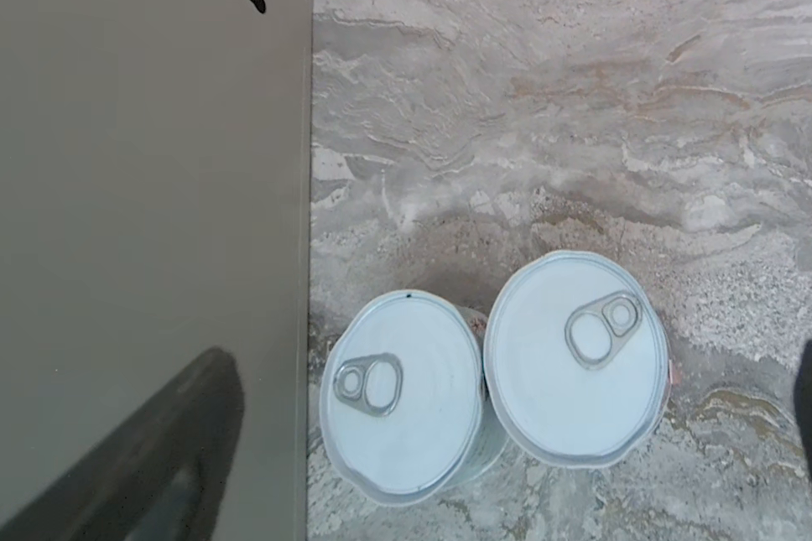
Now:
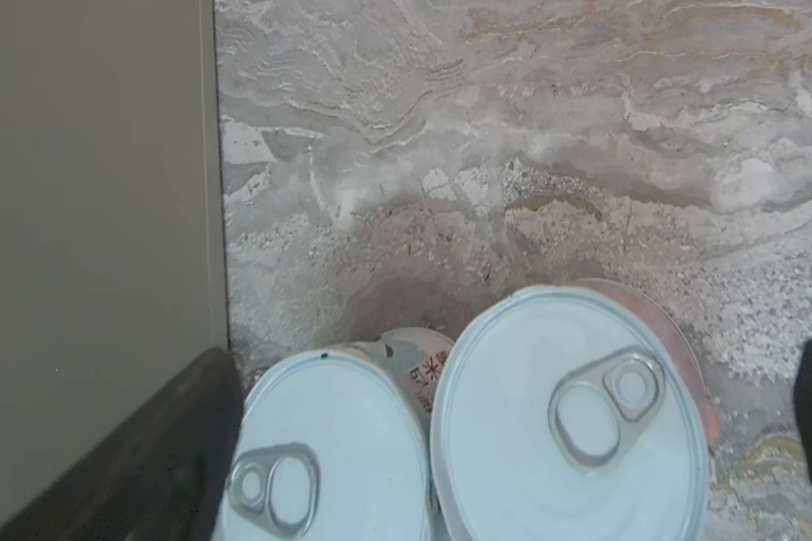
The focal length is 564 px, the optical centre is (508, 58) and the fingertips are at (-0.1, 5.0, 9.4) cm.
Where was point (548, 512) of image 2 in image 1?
[561, 395]
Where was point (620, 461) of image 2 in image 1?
[610, 362]
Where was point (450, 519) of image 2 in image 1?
[495, 399]
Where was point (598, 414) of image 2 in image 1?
[598, 333]
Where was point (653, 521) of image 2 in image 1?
[629, 400]
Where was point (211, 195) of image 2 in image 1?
[302, 202]
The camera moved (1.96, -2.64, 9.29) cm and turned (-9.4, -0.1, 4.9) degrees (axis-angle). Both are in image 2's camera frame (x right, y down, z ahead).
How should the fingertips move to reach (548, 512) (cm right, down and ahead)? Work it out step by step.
In image 1: (561, 395)
Lens distortion: small
With the camera's turn undone = (561, 395) rotated by (9.4, 0.1, -4.9) degrees = (581, 275)
Disparity in y = 275 - 512 = -237 px
Pixels from centre = 275 - 58 = 217 px
Depth = (focal length · move down - pixels from centre · move ahead) / disparity = (564 · (-2.64) - 217 · 9.29) / (-237) = (-1488.96 - 2015.93) / (-237) = -3504.89 / (-237) = 14.8 cm
Right of the camera ≈ 1.1 cm
Down from the camera ≈ 11.2 cm
From the fingertips = (right, down, depth) - fingertips = (1.1, 11.2, 14.8) - (-0.1, 5.0, 9.4) = (1.2, 6.2, 5.4) cm
Is that point where the fingertips would close? no
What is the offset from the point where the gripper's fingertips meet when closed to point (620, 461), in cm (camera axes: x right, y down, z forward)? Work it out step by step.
In image 1: (610, 362)
Lens distortion: small
With the camera's turn undone = (610, 362) rotated by (9.4, 0.1, -4.9) degrees = (624, 243)
Disparity in y = 243 - 461 = -218 px
Pixels from centre = 243 - 58 = 185 px
Depth = (focal length · move down - pixels from centre · move ahead) / disparity = (564 · (-2.64) - 185 · 9.29) / (-218) = (-1488.96 - 1718.65) / (-218) = -3207.61 / (-218) = 14.7 cm
Right of the camera ≈ 2.9 cm
Down from the camera ≈ 9.9 cm
From the fingertips = (right, down, depth) - fingertips = (2.9, 9.9, 14.7) - (-0.1, 5.0, 9.4) = (3.0, 4.9, 5.3) cm
Is that point where the fingertips would close? no
